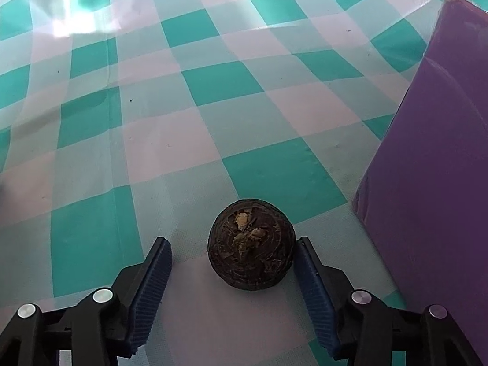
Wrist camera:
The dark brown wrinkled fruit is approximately 4 centimeters in width.
